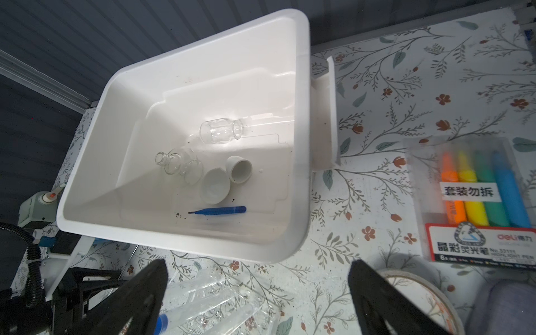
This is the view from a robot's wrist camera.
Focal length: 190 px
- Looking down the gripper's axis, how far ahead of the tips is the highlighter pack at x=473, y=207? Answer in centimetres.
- About 10.4 centimetres.
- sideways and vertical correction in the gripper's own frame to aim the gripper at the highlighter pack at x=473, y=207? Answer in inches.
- It's 9.7 inches to the right and 2.0 inches down.
